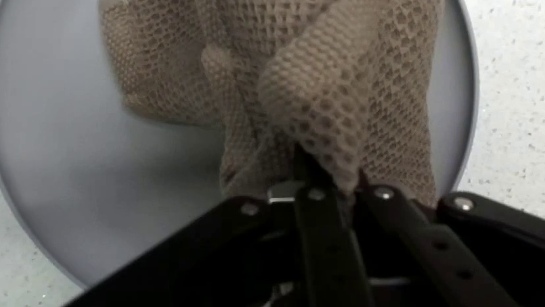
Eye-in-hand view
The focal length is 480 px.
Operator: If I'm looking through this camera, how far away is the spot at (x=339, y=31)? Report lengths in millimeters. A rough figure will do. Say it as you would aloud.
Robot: one hundred forty millimetres
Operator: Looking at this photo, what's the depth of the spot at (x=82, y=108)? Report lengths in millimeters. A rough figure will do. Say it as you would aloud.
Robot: two hundred fifty-seven millimetres
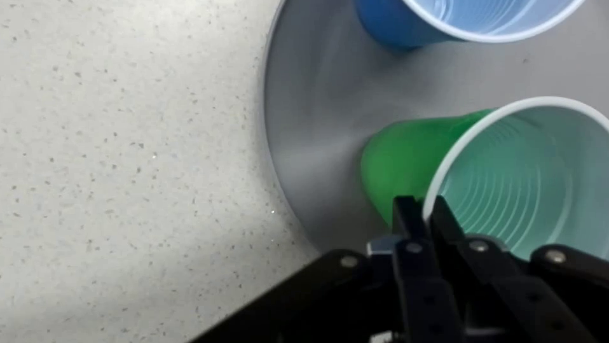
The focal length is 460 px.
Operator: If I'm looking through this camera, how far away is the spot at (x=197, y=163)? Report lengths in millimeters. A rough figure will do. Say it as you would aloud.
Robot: two hundred eighty-four millimetres
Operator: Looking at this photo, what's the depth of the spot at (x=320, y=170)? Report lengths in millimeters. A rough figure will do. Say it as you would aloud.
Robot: two hundred eighty-four millimetres
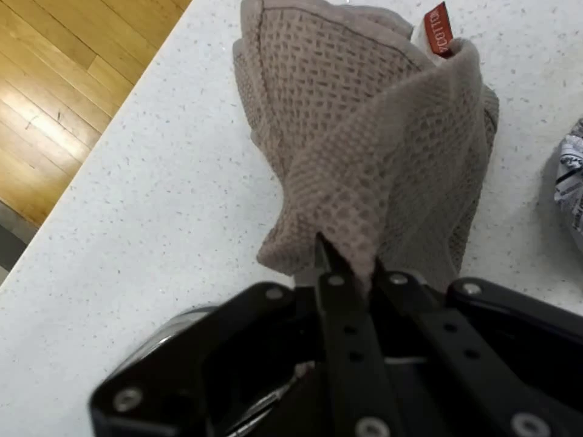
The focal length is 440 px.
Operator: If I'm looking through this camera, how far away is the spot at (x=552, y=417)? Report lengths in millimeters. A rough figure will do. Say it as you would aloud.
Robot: seventy-three millimetres
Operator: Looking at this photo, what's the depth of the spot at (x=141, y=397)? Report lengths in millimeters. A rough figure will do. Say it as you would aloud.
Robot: eighty-three millimetres
